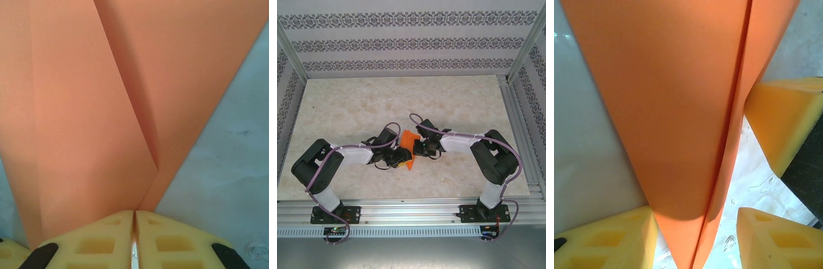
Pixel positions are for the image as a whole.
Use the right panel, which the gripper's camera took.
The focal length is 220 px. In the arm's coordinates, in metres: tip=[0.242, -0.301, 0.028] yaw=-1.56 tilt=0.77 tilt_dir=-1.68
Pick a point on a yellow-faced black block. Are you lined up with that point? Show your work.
Yellow-faced black block: pixel (800, 129)
Where the gripper would land, going straight down: (679, 201)
Offset right in the picture ~ 0.023 m
Offset up in the picture ~ 0.044 m
Picture right, in the arm's axes = (cos(yaw), sin(yaw)) = (cos(-1.56), sin(-1.56)) = (0.011, -1.000)
Picture up, in the arm's axes = (-sin(yaw), cos(yaw)) = (1.000, 0.011)
Move = offset right * picture right + offset up * picture up = 0.023 * (0.011, -1.000) + 0.044 * (1.000, 0.011) = (0.044, -0.023) m
Goal = tip + move = (0.242, -0.301) + (0.044, -0.023) = (0.286, -0.324) m
Distance to move = sqrt(0.044**2 + (-0.023)**2) = 0.050 m
Lined up (within 0.02 m)? 0.050 >= 0.02, so no
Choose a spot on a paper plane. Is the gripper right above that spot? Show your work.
Paper plane: pixel (677, 112)
Where the gripper would land, going straight down: (679, 201)
Offset right in the picture ~ 0.003 m
Offset up in the picture ~ 0.043 m
Picture right, in the arm's axes = (cos(yaw), sin(yaw)) = (cos(-1.56), sin(-1.56)) = (0.011, -1.000)
Picture up, in the arm's axes = (-sin(yaw), cos(yaw)) = (1.000, 0.011)
Move = offset right * picture right + offset up * picture up = 0.003 * (0.011, -1.000) + 0.043 * (1.000, 0.011) = (0.043, -0.003) m
Goal = tip + move = (0.242, -0.301) + (0.043, -0.003) = (0.285, -0.304) m
Distance to move = sqrt(0.043**2 + (-0.003)**2) = 0.043 m
Lined up (within 0.02 m)? 0.043 >= 0.02, so no
